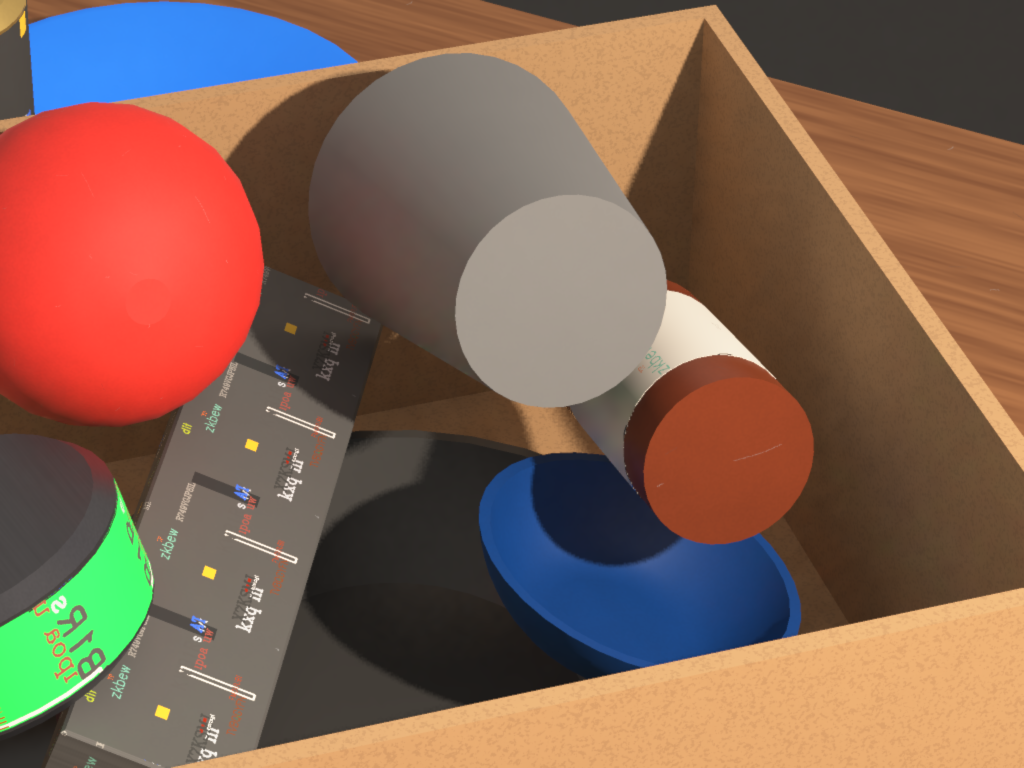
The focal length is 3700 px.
Input: Give the depth of the spot at pixel <1021, 286> relative to the camera. Tell me briefly.
Output: About 1135 mm.
Input: Depth of the spot at pixel <375, 137> from the viewer? Answer in a sentence.
Output: I'd say 943 mm.
Input: Find the distance between the cup at <487, 230> and the camera. Tell me briefly.
Output: Depth: 885 mm.
Input: Is the bottle at <703, 430> less than 600 mm from the camera?
Output: no
Input: Please report the distance between the lens and the spot at pixel <760, 189>. Answer in a sentence.
Output: It's about 1009 mm away.
